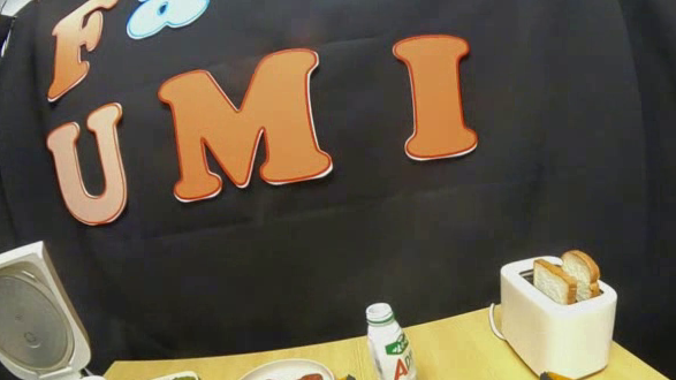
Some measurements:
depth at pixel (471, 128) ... 742 millimeters.
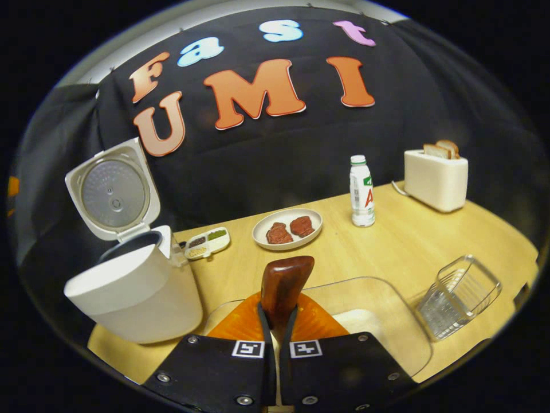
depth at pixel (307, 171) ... 719 millimeters.
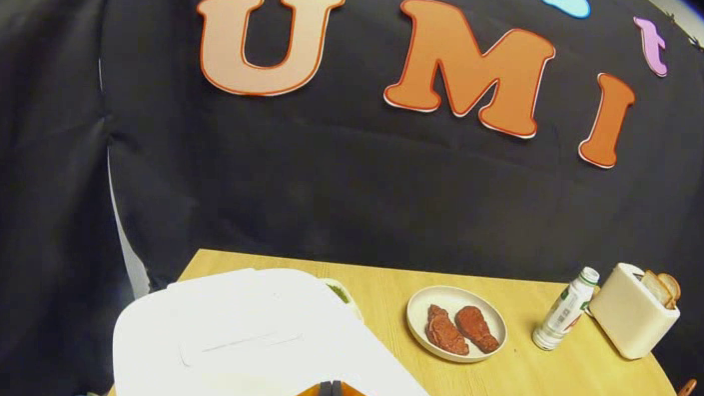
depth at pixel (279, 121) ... 665 millimeters.
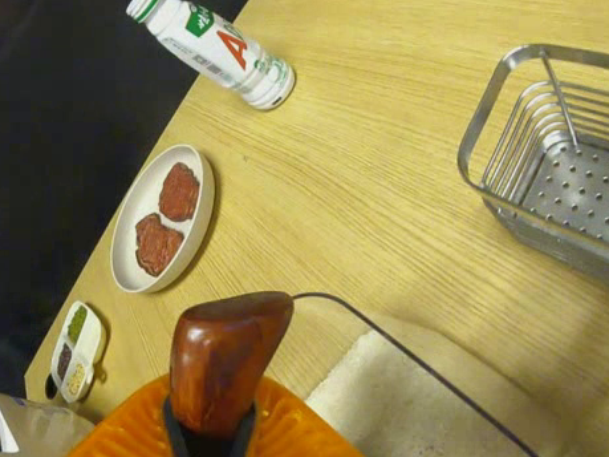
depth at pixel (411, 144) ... 305 millimeters.
